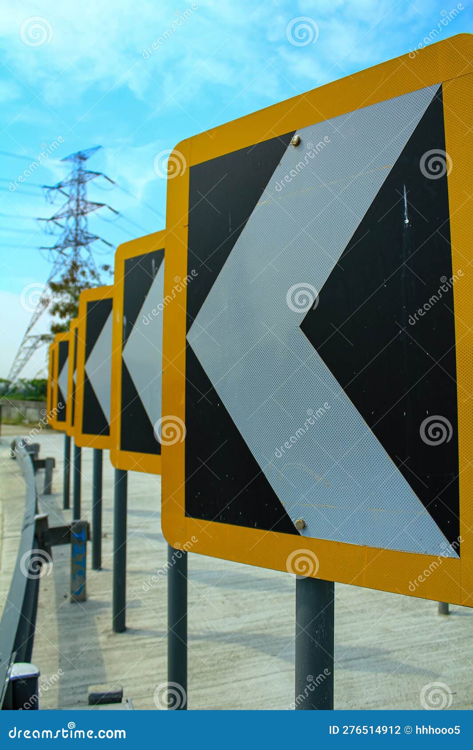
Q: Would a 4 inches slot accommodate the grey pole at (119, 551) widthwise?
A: yes
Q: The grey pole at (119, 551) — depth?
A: 3.631 meters
